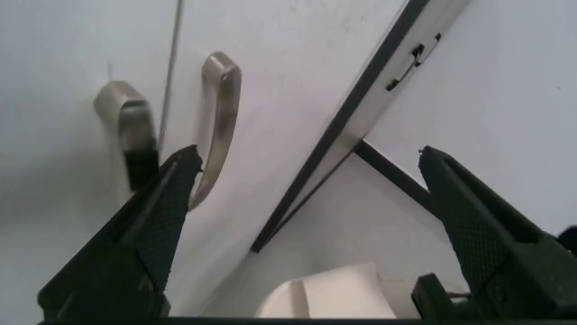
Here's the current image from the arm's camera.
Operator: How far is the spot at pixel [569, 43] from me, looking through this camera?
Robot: About 720mm.
